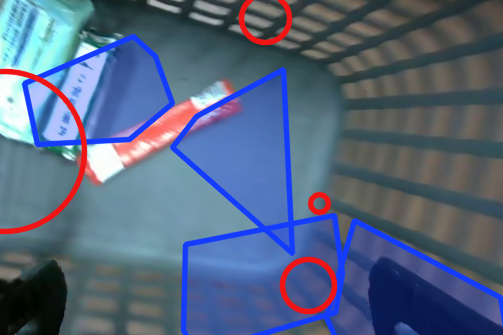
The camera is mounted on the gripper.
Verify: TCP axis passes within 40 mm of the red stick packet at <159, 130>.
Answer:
no
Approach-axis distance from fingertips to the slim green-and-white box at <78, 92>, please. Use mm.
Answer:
About 192 mm, forward only.
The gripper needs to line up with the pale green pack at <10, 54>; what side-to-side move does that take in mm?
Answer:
162 mm to the left.
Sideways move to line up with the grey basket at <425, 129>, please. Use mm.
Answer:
Approximately 150 mm to the right.
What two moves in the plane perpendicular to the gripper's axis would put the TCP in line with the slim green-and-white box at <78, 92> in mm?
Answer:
Correction is 112 mm to the left and 4 mm up.
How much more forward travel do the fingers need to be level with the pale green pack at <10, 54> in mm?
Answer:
196 mm in the pointing direction.
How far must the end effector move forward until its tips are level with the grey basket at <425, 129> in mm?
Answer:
156 mm ahead.
